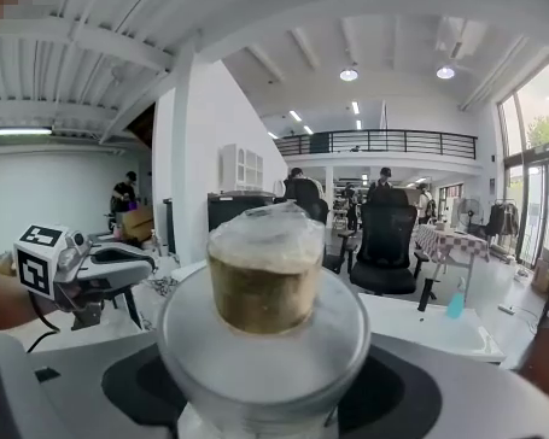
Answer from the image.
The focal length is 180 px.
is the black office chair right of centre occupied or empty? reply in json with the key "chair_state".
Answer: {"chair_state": "empty"}
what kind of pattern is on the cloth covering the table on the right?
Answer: it has a red and white checked pattern.
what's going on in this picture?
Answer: a wide-angle view of a bright, high-ceilinged workspace, with a plastic-topped container of brownish stuff up close and office chairs and a few people in the background.
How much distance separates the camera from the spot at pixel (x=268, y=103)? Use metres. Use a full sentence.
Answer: Measured from the camera, the spot at pixel (x=268, y=103) is 7.16 m away.
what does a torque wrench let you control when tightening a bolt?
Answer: how much torque is applied
